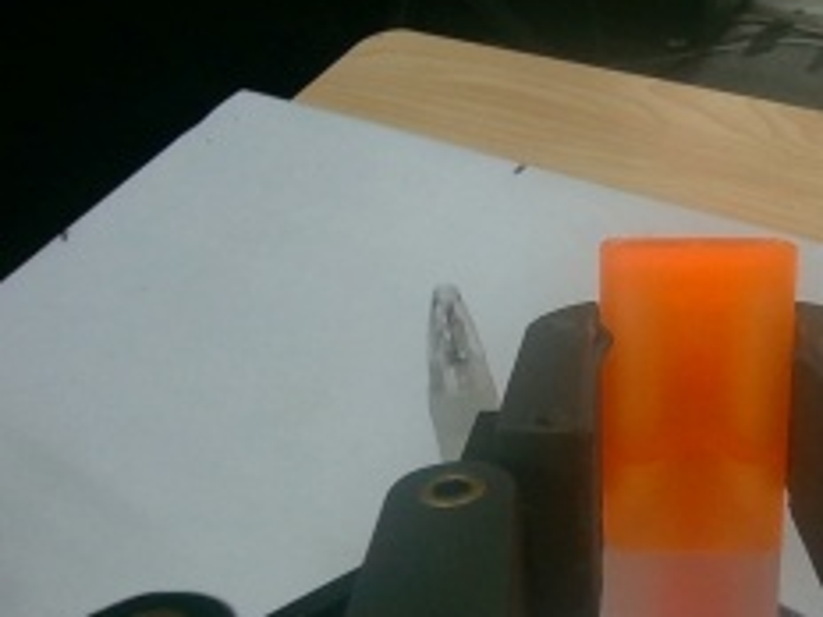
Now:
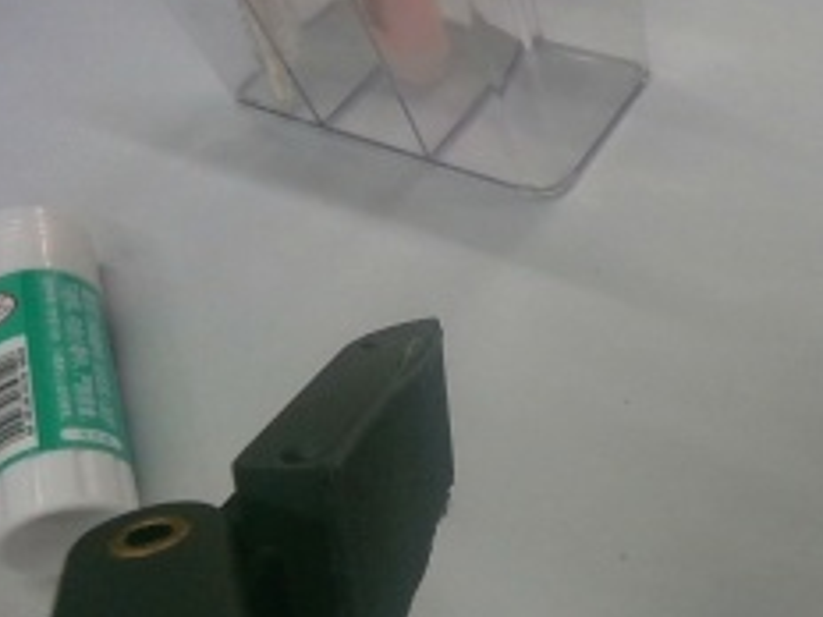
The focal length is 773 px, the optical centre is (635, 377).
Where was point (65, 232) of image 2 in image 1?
out of view
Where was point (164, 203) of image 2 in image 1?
out of view
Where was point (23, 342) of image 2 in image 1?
out of view
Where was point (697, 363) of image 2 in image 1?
out of view
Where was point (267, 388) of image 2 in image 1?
out of view
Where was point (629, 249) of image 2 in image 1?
out of view
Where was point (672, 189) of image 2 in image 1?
out of view
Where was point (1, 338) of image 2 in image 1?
out of view
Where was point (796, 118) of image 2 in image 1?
out of view
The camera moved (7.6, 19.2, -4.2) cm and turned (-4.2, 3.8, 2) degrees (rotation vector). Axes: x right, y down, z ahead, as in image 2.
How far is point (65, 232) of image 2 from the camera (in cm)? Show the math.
Same point in image 1: out of view, so can't triangulate
Depth ≈ 19.7 cm
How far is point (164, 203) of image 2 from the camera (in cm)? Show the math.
Same point in image 1: out of view, so can't triangulate
Depth ≈ 22.5 cm
